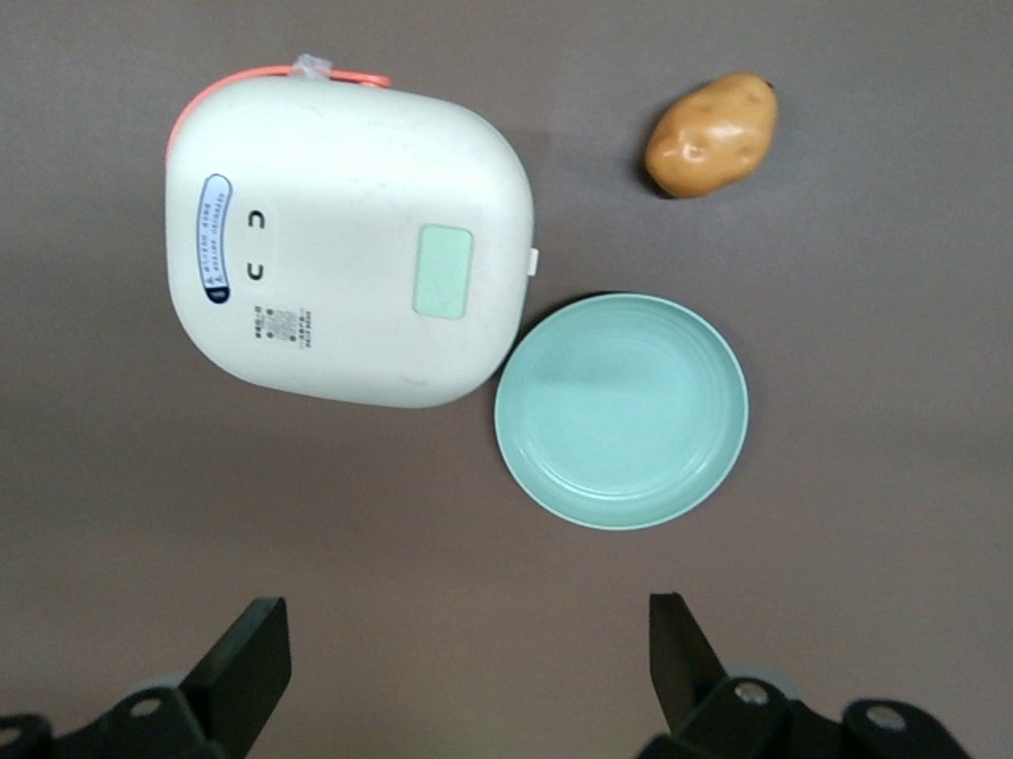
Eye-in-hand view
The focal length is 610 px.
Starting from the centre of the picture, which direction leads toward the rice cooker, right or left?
left
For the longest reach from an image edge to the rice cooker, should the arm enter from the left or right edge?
right
